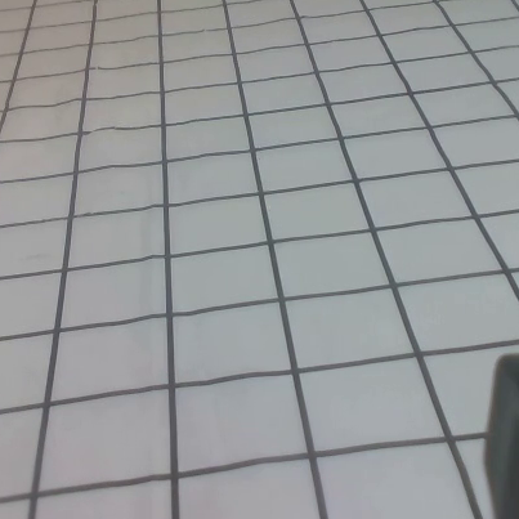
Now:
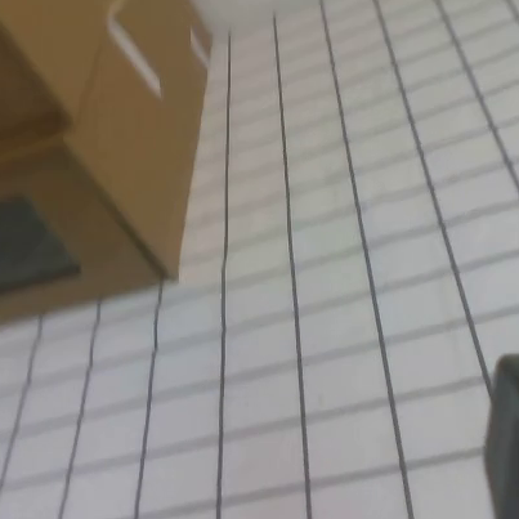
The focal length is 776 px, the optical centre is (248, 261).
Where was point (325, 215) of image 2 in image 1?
[41, 133]
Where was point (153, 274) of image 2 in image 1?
out of view
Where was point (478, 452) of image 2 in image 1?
[139, 379]
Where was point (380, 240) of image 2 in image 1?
[95, 164]
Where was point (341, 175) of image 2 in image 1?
[72, 101]
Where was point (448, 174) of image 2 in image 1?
[185, 117]
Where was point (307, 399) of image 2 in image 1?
out of view
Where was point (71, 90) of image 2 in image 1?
out of view
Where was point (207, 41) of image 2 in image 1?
out of view
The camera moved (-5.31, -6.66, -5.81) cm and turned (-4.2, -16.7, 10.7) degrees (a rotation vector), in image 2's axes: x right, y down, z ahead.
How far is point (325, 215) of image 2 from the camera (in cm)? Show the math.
Match in image 1: (41, 133)
Lens distortion: small
With the camera's turn undone = (41, 133) rotated by (4.2, 16.7, -10.7) degrees = (245, 99)
Shift in y = 99 - 215 = -116 px
Pixels from centre = 99 - 261 = -162 px
Depth = (focal length × move down - pixels from centre × move ahead) / shift = (776 × (-6.66) - (-162) × (-5.81)) / (-116) = (-5168.16 - 941.22) / (-116) = -6109.38 / (-116) = 52.7 cm
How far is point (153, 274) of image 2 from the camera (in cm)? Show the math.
Match in image 1: out of view, so can't triangulate
Estimated depth ≈ 53.2 cm
